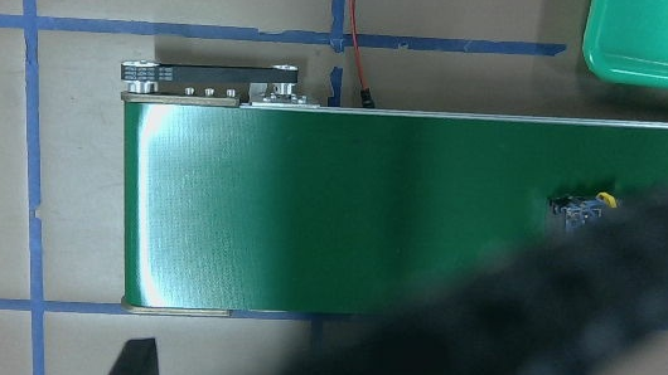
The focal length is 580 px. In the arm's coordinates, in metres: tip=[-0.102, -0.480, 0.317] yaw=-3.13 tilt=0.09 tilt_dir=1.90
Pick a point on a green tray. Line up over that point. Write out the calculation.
Green tray: at (637, 23)
Where the gripper would land: (292, 152)
Offset right in the image ~ 0.281 m
Offset up in the image ~ 0.086 m
Image right, in the arm's axes = (cos(yaw), sin(yaw)) = (cos(-3.13), sin(-3.13)) = (-1.000, -0.012)
Image up, in the arm's axes = (-sin(yaw), cos(yaw)) = (0.012, -1.000)
Move = offset right * image right + offset up * image up = 0.281 * (-1.000, -0.012) + 0.086 * (0.012, -1.000) = (-0.280, -0.089) m
Goal = tip + move = (-0.102, -0.480) + (-0.280, -0.089) = (-0.382, -0.569) m
Distance to move = sqrt((-0.280)**2 + (-0.089)**2) = 0.294 m
Lined up before the move (within 0.02 m)? 0.294 >= 0.02, so no
